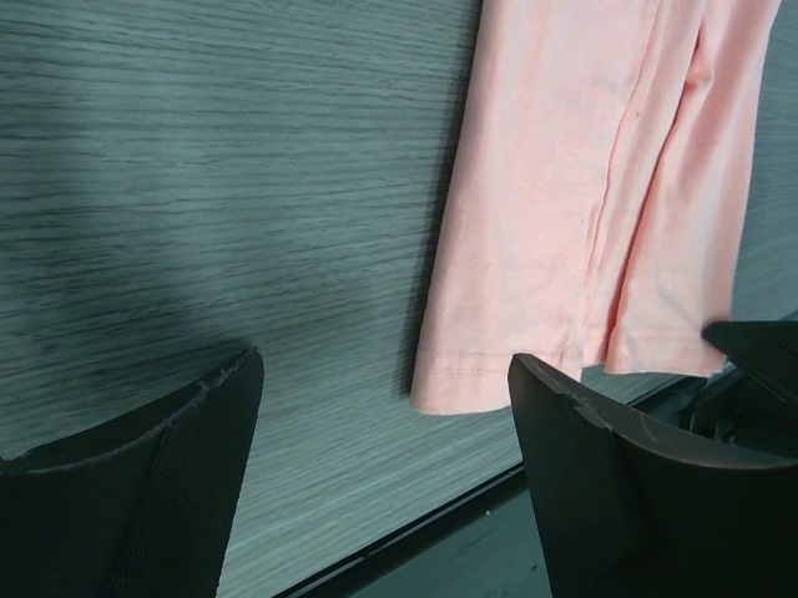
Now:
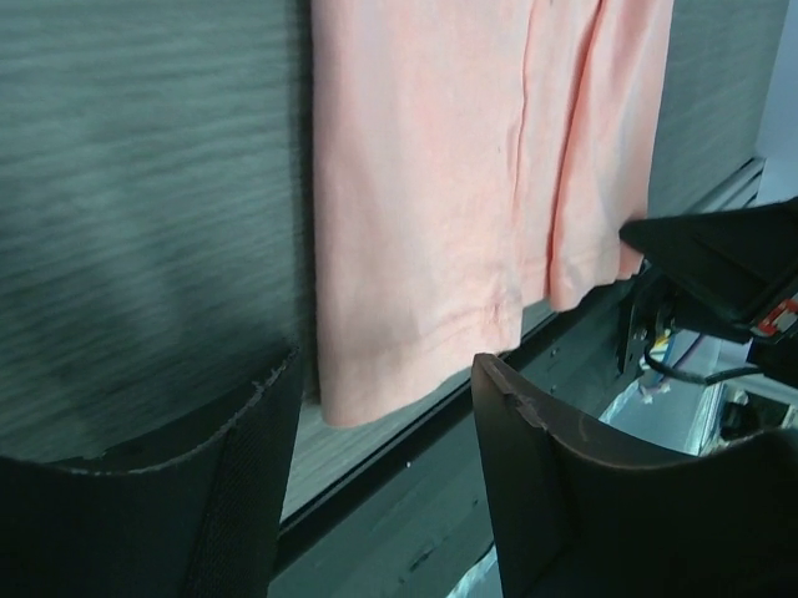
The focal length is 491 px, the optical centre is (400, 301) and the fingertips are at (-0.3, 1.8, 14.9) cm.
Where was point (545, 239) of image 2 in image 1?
[608, 310]
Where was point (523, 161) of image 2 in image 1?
[600, 235]
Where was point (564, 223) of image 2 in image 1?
[629, 296]
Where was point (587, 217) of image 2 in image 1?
[650, 297]
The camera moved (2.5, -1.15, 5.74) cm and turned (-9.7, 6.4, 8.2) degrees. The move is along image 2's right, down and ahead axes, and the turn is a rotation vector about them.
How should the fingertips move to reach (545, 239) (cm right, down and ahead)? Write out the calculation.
Same point in image 1: (608, 310)
Lens distortion: too large to triangulate
Depth ≈ 24.0 cm
Right of the camera = (x - centre x) * depth / focal length = (545 - 400) * 24.0 / 491 = 7.1 cm
Down from the camera = (y - centre y) * depth / focal length = (239 - 301) * 24.0 / 491 = -3.0 cm
From the fingertips = (right, down, depth) - fingertips = (7.1, -3.0, 24.0) - (-0.3, 1.8, 14.9) = (7.4, -4.8, 9.1) cm
Between the fingers? no
